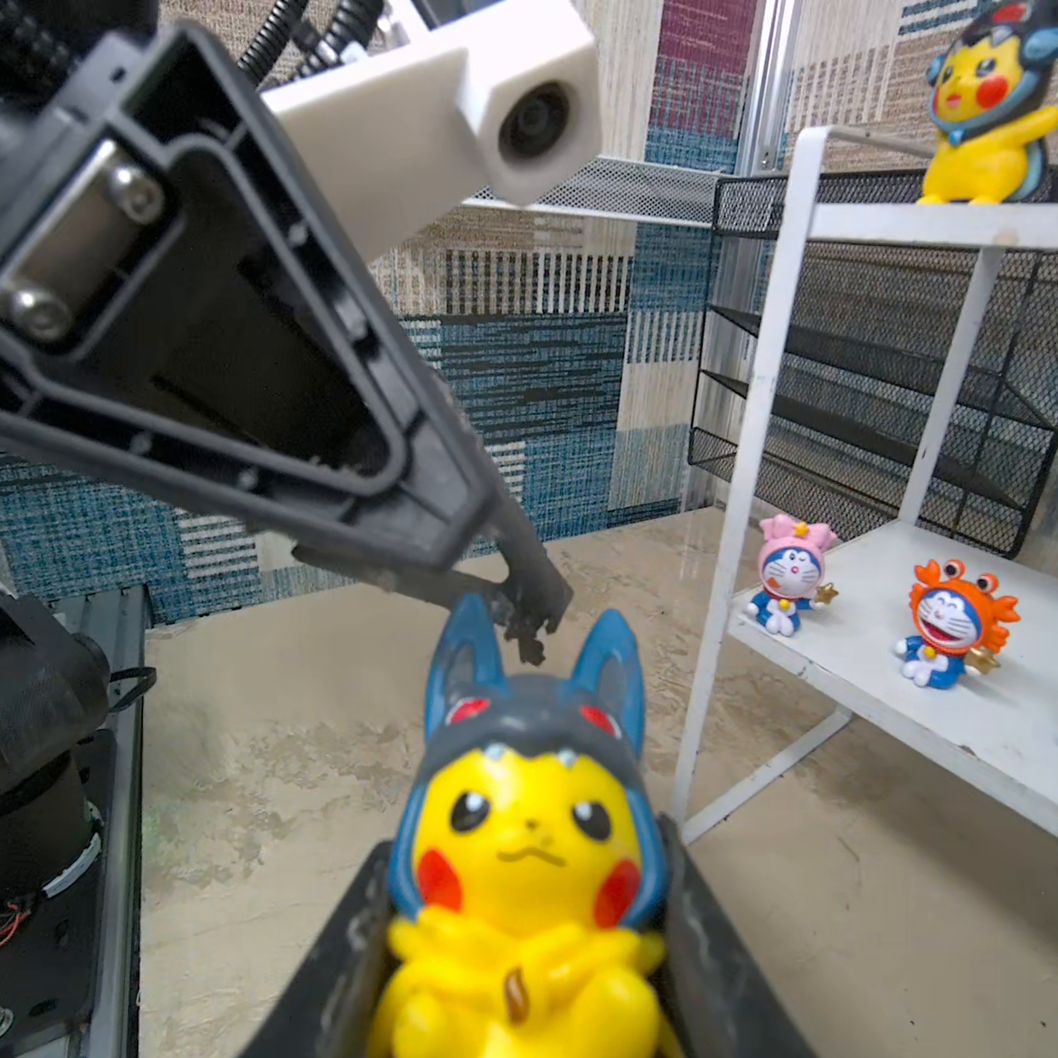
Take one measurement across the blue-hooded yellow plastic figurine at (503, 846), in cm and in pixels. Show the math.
True span ≈ 3.5 cm
Endpoints: (397, 835), (665, 864)
Span in the image = √((665 - 397)² + (864 - 835)²) = 270 px
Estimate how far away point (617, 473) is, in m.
0.865
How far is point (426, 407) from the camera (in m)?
0.092
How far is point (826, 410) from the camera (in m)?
0.745
